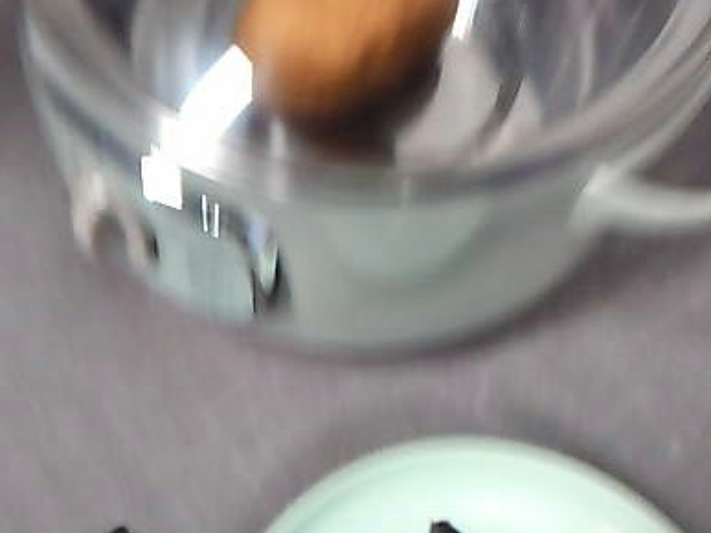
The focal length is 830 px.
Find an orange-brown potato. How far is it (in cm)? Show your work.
Pixel: (351, 8)
Endpoints: (239, 18), (451, 18)
Size in pixels = 451 - 239 = 212 px
Physical size ≈ 8.0 cm
Depth = focal length * physical size / size in pixels = 830 * 8.0 / 212 = 31.3 cm
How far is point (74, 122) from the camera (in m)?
0.264
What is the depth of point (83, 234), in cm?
27.9
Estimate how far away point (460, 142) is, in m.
0.352
